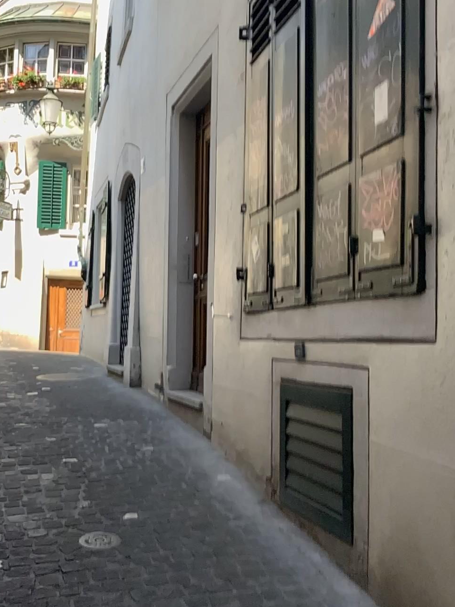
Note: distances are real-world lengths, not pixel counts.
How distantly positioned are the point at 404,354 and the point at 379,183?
2.24 ft

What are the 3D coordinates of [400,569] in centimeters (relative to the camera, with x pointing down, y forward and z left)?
(95, 277, -61)

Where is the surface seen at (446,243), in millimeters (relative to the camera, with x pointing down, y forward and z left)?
(-194, 2500, -710)

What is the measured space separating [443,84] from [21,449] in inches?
143

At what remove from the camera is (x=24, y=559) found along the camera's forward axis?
10.7ft

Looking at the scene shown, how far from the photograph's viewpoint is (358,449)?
3151 mm

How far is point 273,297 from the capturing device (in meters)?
4.24

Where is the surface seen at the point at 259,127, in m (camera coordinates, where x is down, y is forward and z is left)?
(-1.05, 4.52, -0.19)

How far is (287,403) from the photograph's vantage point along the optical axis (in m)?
3.95

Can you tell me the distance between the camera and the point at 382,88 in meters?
2.97

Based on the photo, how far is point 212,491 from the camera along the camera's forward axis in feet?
14.0

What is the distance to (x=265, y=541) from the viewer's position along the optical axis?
11.6ft

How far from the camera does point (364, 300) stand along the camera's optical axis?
3137 millimetres

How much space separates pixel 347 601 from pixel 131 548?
1.00 meters

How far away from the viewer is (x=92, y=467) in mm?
4648

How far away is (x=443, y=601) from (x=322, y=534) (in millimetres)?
1007
